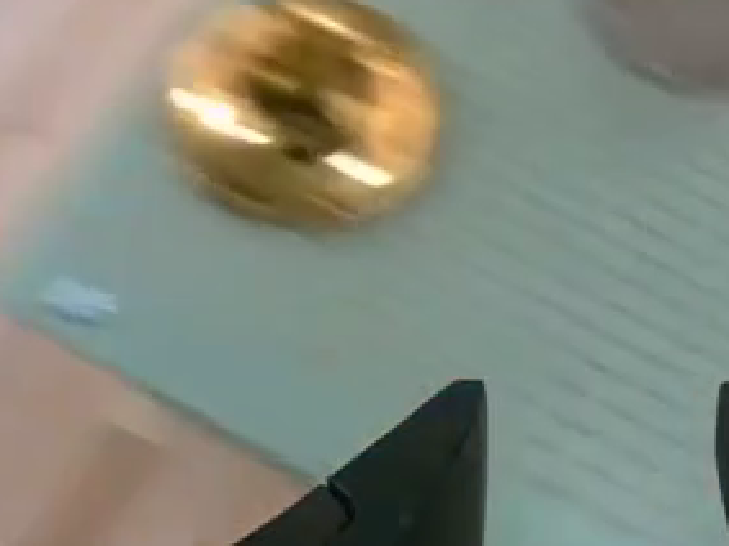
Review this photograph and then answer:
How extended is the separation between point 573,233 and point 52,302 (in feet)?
0.493

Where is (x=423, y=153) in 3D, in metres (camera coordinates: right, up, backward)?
(0.019, 0.037, -0.260)

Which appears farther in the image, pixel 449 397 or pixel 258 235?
pixel 258 235

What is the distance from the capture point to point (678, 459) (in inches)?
8.86

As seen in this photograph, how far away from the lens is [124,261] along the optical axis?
25.4cm

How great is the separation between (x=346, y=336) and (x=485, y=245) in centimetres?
5.0

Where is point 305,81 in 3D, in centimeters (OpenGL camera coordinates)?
(-1.7, 5.8, -26.0)

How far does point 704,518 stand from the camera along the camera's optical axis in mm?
217

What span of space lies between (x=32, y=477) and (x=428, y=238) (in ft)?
0.402

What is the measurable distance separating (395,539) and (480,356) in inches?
6.92

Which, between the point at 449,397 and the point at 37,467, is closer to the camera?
the point at 449,397

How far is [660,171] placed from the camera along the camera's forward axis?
10.40 inches

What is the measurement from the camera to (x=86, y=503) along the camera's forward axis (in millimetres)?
227

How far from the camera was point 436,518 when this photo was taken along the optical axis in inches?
2.94

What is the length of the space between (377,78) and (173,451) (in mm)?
123

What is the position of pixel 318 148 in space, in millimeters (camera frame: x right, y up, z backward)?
(-12, 37, -254)

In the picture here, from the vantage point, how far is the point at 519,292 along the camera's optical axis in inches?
9.71

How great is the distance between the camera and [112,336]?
24.4cm

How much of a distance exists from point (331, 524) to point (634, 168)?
0.222 m

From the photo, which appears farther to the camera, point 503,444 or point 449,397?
point 503,444

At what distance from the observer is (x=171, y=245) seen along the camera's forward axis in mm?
255
